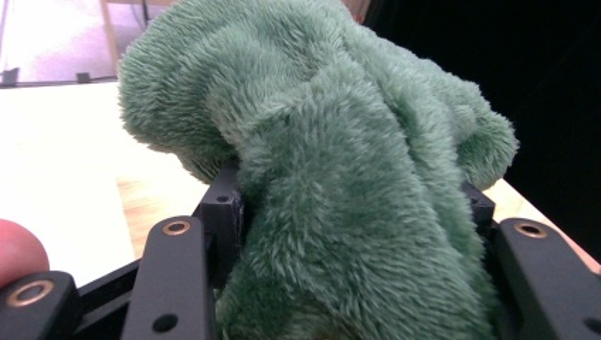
### For this image, is the spot at column 393, row 23 less than 300 centimetres away from the camera? Reply YES or NO.
YES

### Need to know how much deeper the spot at column 33, row 99 is than the spot at column 325, row 143. [centimetres] Reply in plain English.
Just about 25.1 centimetres.

### How far is the spot at column 60, row 183 from where the picture was taken (centimetres)? Reply in plain English.
About 26.7 centimetres from the camera.

### How far is the spot at column 31, row 80 from me, looking through this camera (centimetres)? Reply in plain English.
Around 129.6 centimetres.

### Camera distance of the spot at column 60, row 77 (centimetres)? Reply in plain English.
The camera is 134.5 centimetres from the spot at column 60, row 77.

### Along the viewing direction, how far away is the spot at column 515, row 29 (centimetres)? Reply in plain English.
Estimated at 93.4 centimetres.

